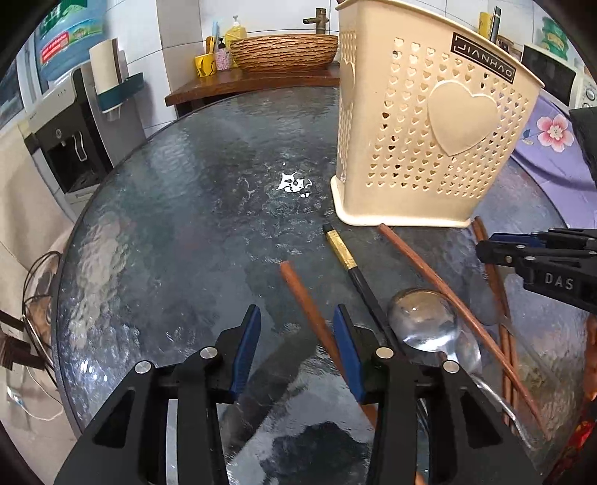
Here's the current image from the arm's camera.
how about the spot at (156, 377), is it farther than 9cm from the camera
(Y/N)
N
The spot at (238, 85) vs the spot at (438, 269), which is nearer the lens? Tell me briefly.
Closer: the spot at (438, 269)
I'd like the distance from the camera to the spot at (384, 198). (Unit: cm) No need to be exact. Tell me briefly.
15cm from the camera.
